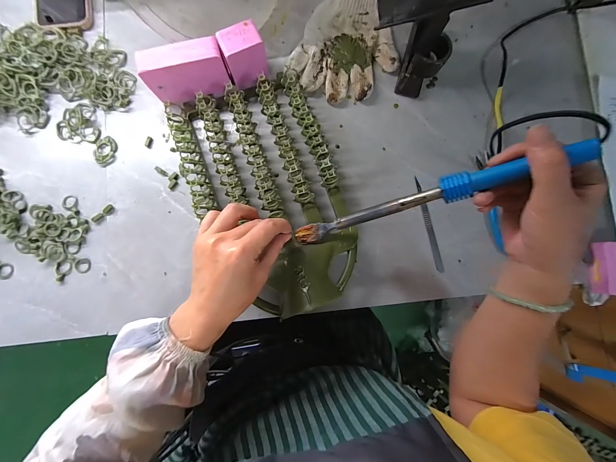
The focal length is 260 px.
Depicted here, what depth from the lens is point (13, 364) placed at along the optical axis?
110.4 cm

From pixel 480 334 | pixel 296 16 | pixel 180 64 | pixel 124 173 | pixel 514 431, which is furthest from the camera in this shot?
pixel 296 16

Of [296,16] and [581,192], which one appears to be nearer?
[581,192]

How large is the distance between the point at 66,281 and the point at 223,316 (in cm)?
27.7

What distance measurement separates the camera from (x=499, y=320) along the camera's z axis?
29.3 centimetres

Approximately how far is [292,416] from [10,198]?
486 mm

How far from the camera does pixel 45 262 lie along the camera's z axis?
0.368 m

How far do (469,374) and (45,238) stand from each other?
1.945 ft

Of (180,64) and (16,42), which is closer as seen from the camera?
(180,64)

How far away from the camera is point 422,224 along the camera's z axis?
39.1 centimetres

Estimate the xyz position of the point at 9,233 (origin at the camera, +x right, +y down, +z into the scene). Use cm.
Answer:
(-41.4, 0.3, 36.9)

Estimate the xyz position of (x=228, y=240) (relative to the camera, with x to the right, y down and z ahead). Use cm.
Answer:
(-7.5, 0.9, 25.2)

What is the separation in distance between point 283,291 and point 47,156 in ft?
1.329

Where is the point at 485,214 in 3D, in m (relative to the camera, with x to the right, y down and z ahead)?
(0.267, -0.024, 0.395)

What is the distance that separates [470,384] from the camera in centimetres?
32.4

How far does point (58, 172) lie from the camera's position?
38.9 cm

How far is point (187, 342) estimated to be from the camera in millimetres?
247

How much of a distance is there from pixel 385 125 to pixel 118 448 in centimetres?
49.0

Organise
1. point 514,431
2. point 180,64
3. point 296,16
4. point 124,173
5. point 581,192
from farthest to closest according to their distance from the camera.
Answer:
point 296,16 → point 124,173 → point 180,64 → point 514,431 → point 581,192

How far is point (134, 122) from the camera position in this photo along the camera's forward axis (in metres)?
0.400

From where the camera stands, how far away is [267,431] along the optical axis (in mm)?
307

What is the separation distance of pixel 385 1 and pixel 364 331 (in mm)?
509

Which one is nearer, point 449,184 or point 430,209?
point 449,184
